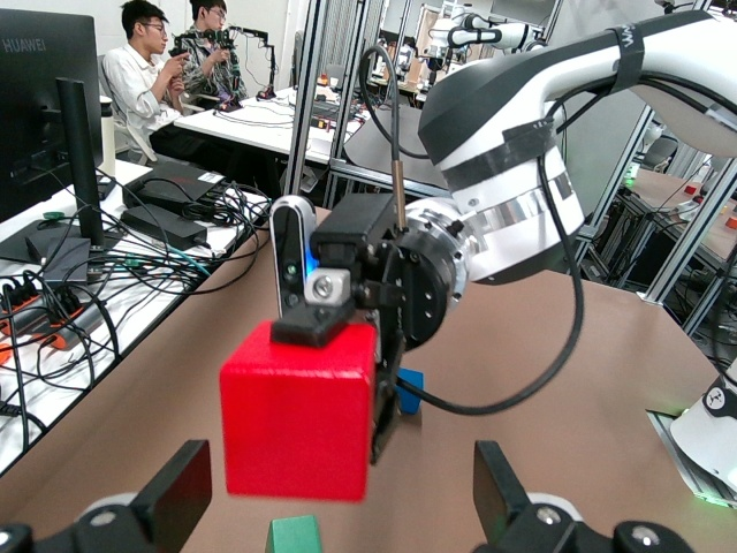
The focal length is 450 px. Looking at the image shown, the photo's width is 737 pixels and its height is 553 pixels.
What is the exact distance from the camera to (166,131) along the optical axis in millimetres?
2272

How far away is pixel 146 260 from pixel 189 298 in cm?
12.7

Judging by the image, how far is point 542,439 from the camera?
2.502ft

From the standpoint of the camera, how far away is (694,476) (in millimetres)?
767

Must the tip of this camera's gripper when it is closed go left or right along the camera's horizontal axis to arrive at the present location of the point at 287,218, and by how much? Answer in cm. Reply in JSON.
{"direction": "left", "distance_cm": 4.9}

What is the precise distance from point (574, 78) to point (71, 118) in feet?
2.774

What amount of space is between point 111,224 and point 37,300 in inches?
13.70

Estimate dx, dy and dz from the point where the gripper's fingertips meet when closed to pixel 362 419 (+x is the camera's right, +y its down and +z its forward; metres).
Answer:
(0.006, -0.002, 0.030)

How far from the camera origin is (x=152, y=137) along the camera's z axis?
2320 mm

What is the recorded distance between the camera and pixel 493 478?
0.124m

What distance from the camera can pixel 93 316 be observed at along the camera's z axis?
28.31 inches

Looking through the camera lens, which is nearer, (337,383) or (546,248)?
(337,383)

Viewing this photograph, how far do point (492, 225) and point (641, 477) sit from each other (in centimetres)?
63.6

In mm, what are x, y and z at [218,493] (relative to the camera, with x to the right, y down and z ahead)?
(-190, 262, 547)

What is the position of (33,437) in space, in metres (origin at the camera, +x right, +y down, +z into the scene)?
(-0.423, 0.195, 0.553)

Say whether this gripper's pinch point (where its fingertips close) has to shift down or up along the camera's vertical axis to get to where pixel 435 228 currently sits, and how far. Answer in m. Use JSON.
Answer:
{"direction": "up", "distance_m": 0.104}

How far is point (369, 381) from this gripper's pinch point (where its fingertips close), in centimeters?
3.5

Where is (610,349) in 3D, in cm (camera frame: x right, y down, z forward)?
(58.5, 16.7, 108.7)

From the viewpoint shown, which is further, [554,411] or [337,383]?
[554,411]

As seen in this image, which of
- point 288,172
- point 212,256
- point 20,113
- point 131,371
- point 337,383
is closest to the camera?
point 337,383

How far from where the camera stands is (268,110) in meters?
2.654

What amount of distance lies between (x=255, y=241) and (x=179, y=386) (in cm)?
53.4

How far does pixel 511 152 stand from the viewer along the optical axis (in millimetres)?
341

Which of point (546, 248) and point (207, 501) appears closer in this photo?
point (207, 501)

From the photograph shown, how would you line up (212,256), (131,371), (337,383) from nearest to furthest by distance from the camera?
(337,383) < (131,371) < (212,256)

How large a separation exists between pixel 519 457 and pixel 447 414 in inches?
5.20

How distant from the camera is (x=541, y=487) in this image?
67.0 cm
